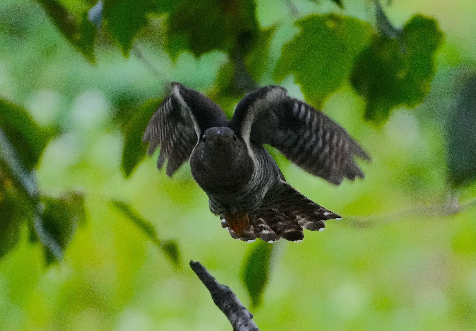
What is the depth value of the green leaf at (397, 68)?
67.2 cm

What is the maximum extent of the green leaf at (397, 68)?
10.5 cm

